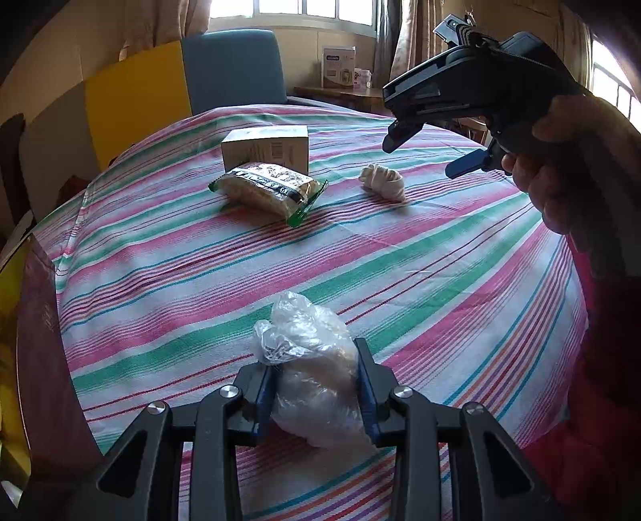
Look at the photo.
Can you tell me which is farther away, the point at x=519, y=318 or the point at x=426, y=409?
point at x=519, y=318
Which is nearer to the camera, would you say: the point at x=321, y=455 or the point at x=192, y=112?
point at x=321, y=455
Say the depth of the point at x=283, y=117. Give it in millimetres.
386
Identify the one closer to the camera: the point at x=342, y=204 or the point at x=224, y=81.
point at x=342, y=204
